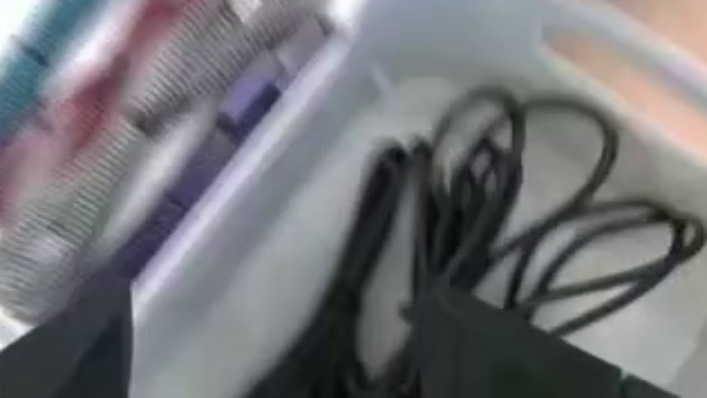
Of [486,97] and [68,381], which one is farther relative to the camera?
[486,97]

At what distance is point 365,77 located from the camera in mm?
232

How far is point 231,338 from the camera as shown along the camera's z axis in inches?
9.27

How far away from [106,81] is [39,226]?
0.053 m

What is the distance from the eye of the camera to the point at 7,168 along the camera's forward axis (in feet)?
0.749

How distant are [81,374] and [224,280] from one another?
16.4 cm

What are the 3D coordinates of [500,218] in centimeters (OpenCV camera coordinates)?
(3.9, 0.5, 21.4)

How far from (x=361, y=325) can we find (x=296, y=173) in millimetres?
52

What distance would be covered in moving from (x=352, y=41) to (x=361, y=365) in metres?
0.095

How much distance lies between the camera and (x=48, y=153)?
0.743 feet

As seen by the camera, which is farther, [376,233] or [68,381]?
[376,233]

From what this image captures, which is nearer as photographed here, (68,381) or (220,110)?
(68,381)

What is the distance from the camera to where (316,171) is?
240 millimetres

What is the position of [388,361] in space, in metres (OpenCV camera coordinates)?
(0.009, 0.049, 0.226)

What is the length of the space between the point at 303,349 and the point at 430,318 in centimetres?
12.3

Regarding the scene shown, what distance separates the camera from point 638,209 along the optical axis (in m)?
0.218

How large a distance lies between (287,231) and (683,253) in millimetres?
111

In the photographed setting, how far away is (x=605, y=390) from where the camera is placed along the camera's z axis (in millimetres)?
78

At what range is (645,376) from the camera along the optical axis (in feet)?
0.758

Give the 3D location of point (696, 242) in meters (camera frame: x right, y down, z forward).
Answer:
(0.086, 0.011, 0.205)

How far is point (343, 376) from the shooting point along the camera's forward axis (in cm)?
21.8
